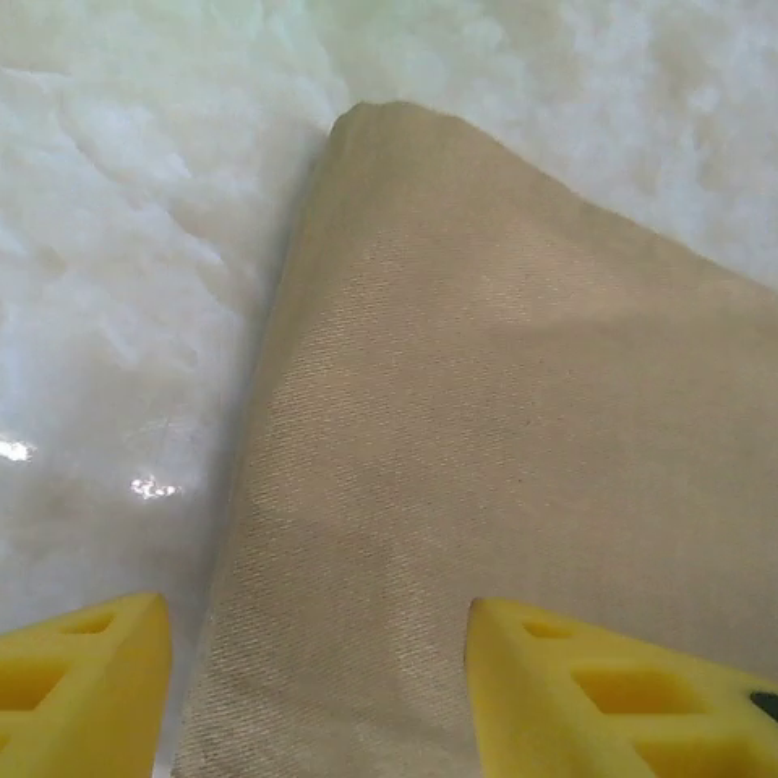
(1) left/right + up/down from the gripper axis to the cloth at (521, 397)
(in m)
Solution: right by 0.074, then down by 0.032
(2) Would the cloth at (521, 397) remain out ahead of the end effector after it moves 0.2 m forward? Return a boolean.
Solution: False
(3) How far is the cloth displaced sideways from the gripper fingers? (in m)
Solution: right by 0.074
